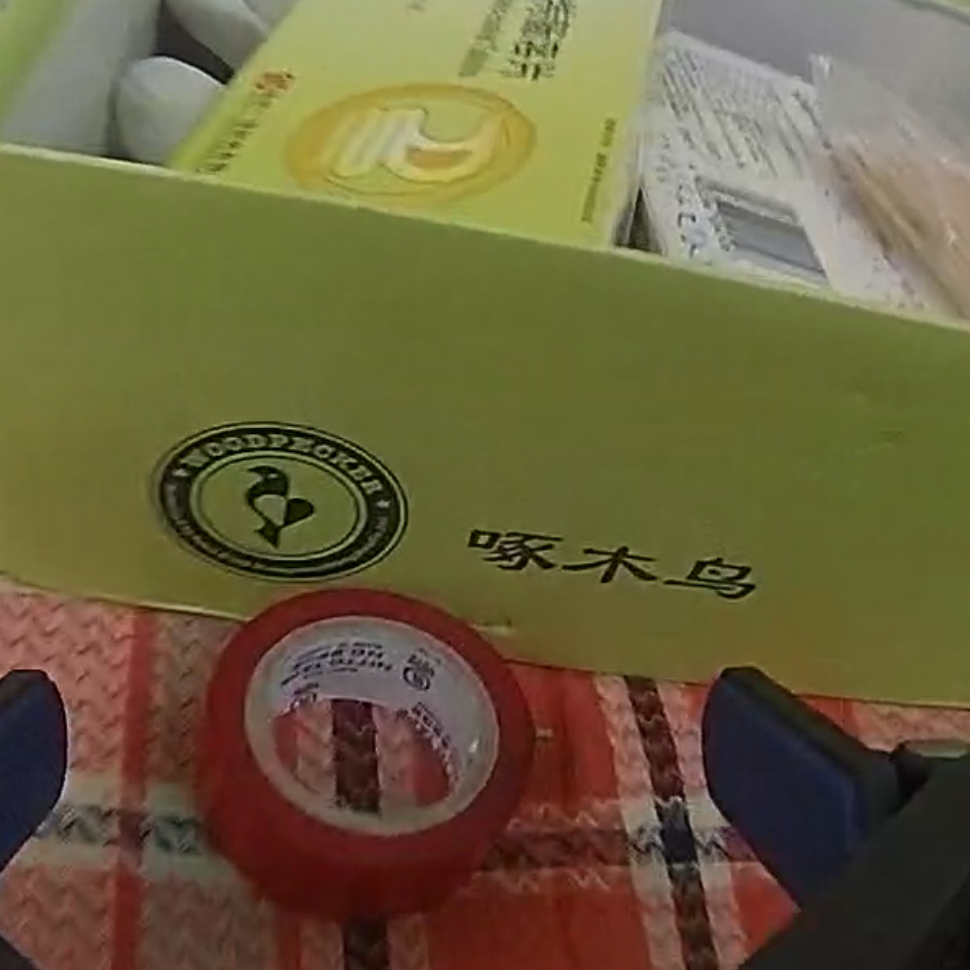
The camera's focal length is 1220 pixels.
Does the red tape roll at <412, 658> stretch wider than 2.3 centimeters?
Yes
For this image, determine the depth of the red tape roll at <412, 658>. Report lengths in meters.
The camera is 0.178 meters from the red tape roll at <412, 658>.
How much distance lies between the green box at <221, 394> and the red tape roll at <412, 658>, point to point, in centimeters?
Best guess: 5.2 centimeters.
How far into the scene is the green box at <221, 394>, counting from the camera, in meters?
Estimated at 0.155 meters.
